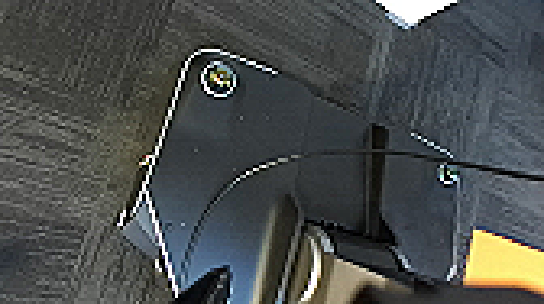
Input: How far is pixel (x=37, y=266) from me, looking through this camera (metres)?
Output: About 0.554 metres
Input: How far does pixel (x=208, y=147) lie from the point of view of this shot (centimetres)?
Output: About 43.9 centimetres
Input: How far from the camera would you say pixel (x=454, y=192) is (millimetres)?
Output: About 666 millimetres
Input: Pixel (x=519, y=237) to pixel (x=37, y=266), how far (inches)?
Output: About 63.0 inches
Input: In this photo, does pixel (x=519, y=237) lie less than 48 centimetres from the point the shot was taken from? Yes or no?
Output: No
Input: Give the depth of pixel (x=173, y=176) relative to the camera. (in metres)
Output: About 0.411 metres
